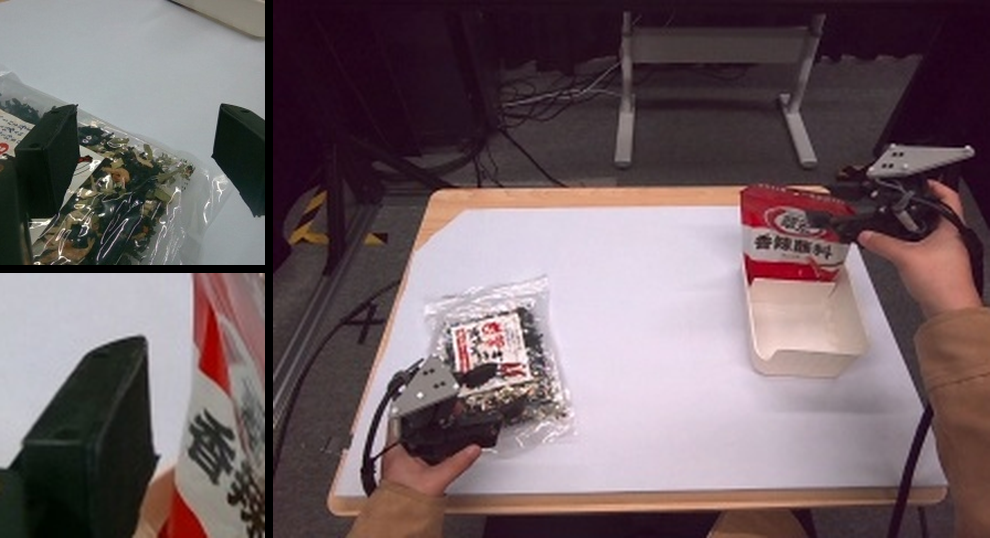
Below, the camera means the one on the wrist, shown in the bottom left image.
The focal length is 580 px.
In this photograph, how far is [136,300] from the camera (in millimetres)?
402

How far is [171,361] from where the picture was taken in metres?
0.373

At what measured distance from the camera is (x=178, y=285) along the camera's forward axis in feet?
1.348

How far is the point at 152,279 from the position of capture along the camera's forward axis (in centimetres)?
41.4

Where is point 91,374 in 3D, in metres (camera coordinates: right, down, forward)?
(-0.006, -0.005, 0.090)

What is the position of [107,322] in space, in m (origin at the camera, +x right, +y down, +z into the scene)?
(-0.015, -0.056, 0.391)

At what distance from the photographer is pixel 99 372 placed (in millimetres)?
91

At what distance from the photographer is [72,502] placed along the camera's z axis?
73mm

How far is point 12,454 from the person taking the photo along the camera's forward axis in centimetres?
33.8

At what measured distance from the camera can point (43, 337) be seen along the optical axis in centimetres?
38.4

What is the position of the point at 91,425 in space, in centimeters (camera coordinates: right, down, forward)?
(-0.5, 0.2, 7.5)

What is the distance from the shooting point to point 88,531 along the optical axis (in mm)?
74
